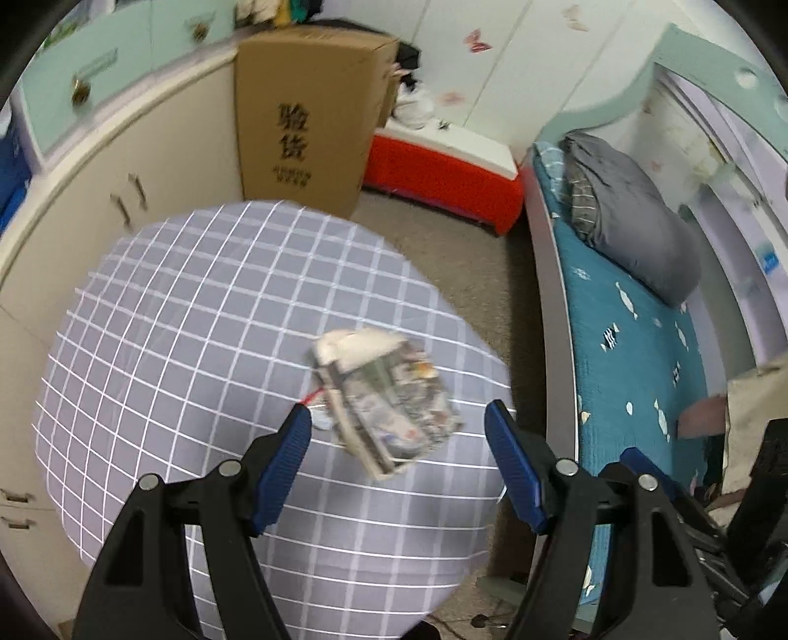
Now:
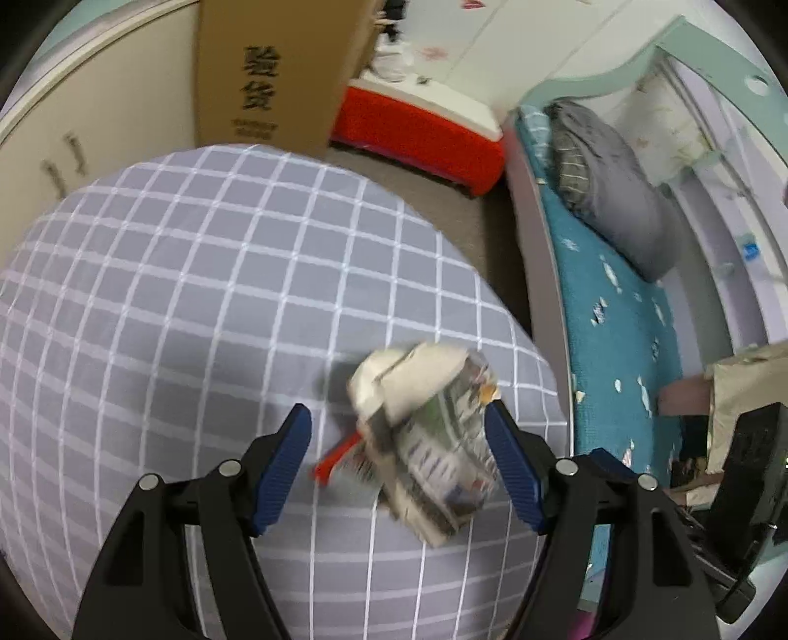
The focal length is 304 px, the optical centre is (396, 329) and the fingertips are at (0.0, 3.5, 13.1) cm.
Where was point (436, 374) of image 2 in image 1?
[374, 347]
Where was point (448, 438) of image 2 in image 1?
[388, 396]
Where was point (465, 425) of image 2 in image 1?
[403, 388]
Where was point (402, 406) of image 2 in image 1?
[349, 363]
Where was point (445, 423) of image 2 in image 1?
[385, 384]
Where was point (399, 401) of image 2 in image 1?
[346, 360]
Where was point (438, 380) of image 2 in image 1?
[376, 351]
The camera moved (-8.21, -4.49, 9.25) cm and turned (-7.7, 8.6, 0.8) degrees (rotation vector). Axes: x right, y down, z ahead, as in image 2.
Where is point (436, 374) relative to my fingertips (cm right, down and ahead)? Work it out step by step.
Same point in image 1: (374, 347)
Lens distortion: small
Without the rotation = (374, 347) rotated by (7.7, -8.6, -0.8) degrees = (327, 307)
Disparity in x = 327 - 436 = -109 px
Pixels from centre = 327 - 396 = -69 px
Depth = (focal length × move right - pixels from centre × move ahead) / disparity = (304 × (-8.21) - (-69) × 9.25) / (-109) = (-2495.84 - (-638.25)) / (-109) = -1857.59 / (-109) = 17.0 cm
Right of the camera = (x - centre x) × depth / focal length = (436 - 396) × 17.0 / 304 = 2.2 cm
Down from the camera = (y - centre y) × depth / focal length = (374 - 329) × 17.0 / 304 = 2.5 cm
Offset = (right, down, depth) - fingertips = (2.2, 2.5, 17.0) - (0.0, 3.5, 13.1) = (2.2, -1.0, 3.9) cm
Is that point where the fingertips would close? no
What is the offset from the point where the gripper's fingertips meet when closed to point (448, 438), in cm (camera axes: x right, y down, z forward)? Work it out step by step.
Same point in image 1: (388, 396)
Lens distortion: small
Without the rotation = (388, 396) rotated by (7.7, -8.6, -0.8) degrees = (343, 355)
Disparity in x = 343 - 448 = -105 px
Pixels from centre = 343 - 396 = -53 px
Depth = (focal length × move right - pixels from centre × move ahead) / disparity = (304 × (-8.21) - (-53) × 9.25) / (-105) = (-2495.84 - (-490.25)) / (-105) = -2005.59 / (-105) = 19.1 cm
Right of the camera ≈ 3.5 cm
Down from the camera ≈ 7.3 cm
Offset = (right, down, depth) - fingertips = (3.5, 7.3, 19.1) - (0.0, 3.5, 13.1) = (3.5, 3.8, 6.0) cm
Is that point where the fingertips would close? no
